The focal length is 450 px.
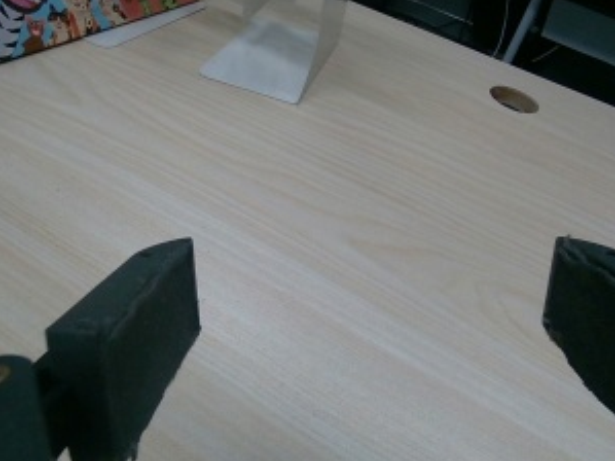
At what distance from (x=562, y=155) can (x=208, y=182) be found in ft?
0.960

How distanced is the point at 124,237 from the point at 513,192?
25.8 centimetres

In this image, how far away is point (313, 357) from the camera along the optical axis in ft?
0.660

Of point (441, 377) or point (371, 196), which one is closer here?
point (441, 377)

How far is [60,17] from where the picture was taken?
340mm

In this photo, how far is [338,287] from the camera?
231mm

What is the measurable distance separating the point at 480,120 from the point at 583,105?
0.496 ft

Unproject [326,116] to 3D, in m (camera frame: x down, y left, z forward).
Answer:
(-0.088, -0.015, 0.343)

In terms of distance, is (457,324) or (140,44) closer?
(457,324)

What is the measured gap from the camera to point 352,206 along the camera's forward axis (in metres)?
0.276

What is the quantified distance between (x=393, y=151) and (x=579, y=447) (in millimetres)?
214

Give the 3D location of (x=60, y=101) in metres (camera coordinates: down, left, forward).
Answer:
(-0.084, 0.161, 0.301)

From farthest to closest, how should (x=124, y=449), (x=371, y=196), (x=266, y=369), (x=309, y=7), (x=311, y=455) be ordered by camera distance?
(x=309, y=7) → (x=371, y=196) → (x=266, y=369) → (x=311, y=455) → (x=124, y=449)

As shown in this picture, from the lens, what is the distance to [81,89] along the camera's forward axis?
314 mm

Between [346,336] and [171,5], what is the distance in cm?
36.0

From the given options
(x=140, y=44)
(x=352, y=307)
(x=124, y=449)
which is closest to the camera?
(x=124, y=449)

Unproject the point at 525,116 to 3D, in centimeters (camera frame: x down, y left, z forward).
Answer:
(-10.6, -20.3, 40.3)

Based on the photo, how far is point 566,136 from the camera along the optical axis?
0.390m

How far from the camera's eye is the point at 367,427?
0.600 ft

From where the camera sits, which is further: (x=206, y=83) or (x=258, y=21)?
(x=258, y=21)

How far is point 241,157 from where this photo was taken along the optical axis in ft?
0.958

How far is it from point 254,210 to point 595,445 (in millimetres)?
204

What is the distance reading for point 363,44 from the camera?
450 mm
